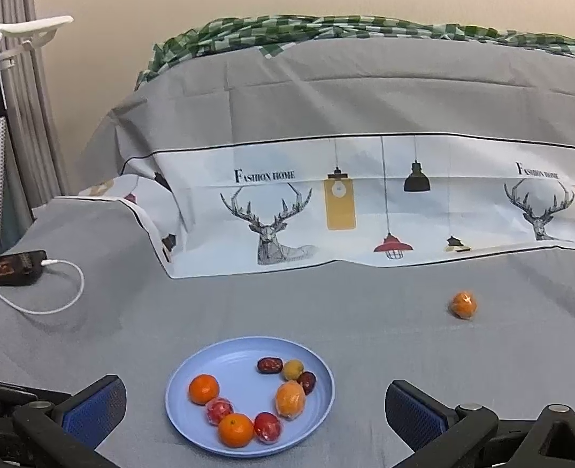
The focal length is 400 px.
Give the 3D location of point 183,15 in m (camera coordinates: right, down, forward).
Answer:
(-0.259, -0.587, 0.923)

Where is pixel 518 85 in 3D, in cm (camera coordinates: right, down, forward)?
(51.2, -34.3, 74.0)

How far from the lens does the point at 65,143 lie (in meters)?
1.099

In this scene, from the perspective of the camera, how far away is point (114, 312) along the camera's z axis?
55.4 cm

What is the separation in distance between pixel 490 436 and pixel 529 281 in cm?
69.0

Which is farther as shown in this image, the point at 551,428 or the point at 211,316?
the point at 211,316

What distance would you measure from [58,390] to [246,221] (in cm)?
53.7

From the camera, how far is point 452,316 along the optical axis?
0.578 metres

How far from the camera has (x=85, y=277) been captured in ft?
1.675

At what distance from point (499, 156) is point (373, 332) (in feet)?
1.631

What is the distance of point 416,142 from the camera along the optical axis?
0.786m

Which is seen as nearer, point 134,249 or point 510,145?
point 134,249

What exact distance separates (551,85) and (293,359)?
2.707ft

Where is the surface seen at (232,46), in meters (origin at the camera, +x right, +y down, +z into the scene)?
(-0.118, -0.434, 0.849)

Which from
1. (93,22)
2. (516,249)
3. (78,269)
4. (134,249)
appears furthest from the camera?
(93,22)

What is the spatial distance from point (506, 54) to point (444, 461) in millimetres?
950

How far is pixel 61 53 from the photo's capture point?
0.990 meters

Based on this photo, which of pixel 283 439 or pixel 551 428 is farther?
pixel 283 439

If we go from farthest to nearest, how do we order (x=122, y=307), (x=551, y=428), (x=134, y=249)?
(x=134, y=249), (x=122, y=307), (x=551, y=428)

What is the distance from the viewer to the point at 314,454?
366 mm

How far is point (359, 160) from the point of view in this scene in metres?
0.813

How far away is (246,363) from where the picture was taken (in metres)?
0.503

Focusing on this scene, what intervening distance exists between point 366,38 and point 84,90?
795mm
